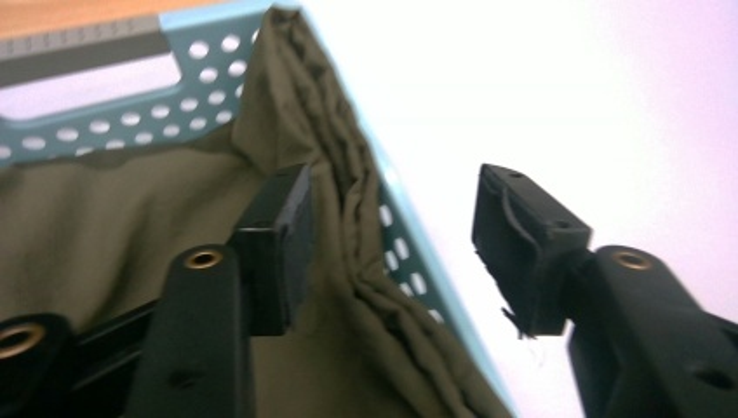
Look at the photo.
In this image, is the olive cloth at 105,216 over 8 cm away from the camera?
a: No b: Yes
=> b
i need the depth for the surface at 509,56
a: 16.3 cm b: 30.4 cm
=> b
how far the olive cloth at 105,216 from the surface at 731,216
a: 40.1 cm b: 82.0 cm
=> a
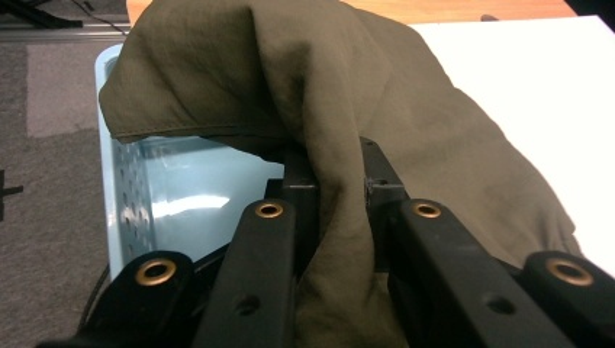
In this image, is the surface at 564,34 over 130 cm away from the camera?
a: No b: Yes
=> a
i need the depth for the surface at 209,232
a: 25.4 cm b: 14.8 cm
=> a
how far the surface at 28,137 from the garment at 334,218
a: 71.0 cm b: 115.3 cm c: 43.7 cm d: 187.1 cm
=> b
